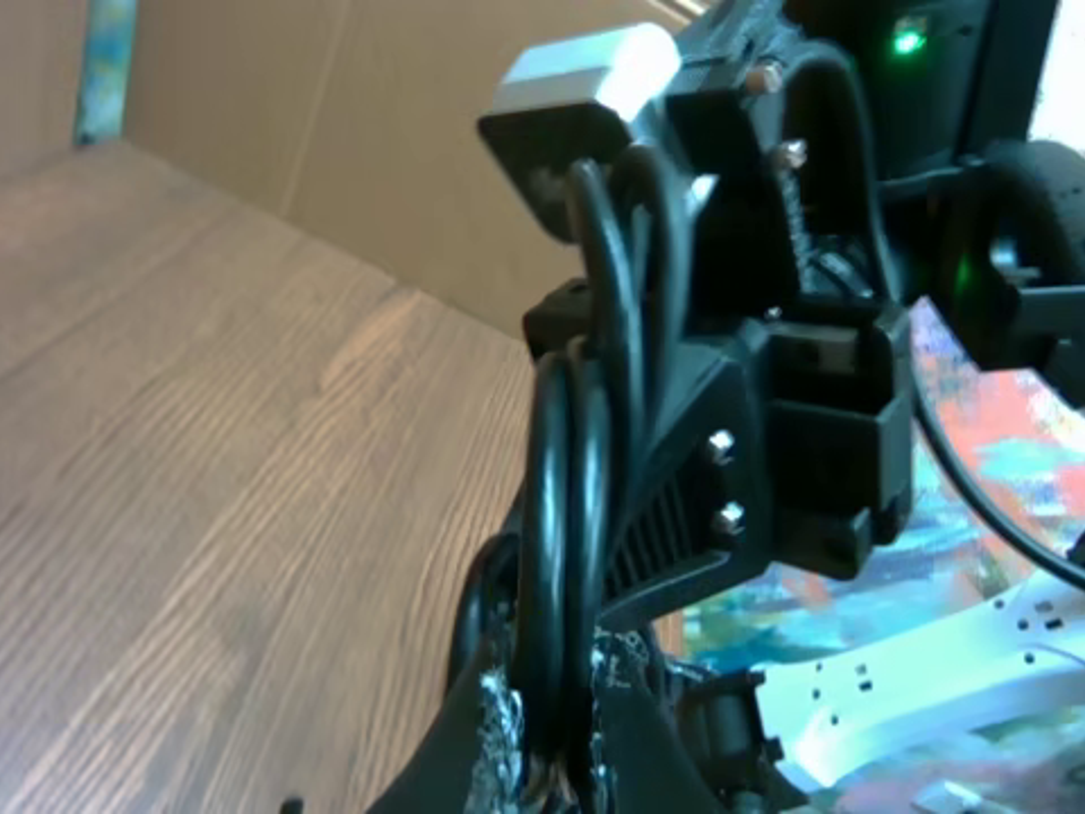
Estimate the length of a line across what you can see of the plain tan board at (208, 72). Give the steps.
Real size ~ 21.2 cm
Endpoints: (133, 48), (314, 107)
Size in the image = sqrt((314 - 133)**2 + (107 - 48)**2) = 190 px
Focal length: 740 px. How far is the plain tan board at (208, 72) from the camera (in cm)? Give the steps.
Depth = focal length * real size / size in the image = 740 * 21.2 / 190 = 82.6 cm
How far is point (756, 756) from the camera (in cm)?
42.9
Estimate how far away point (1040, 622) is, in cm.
38.7
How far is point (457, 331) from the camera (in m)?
0.921
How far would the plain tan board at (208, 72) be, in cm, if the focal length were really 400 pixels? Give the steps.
Depth = focal length * real size / size in the image = 400 * 21.2 / 190 = 44.6 cm
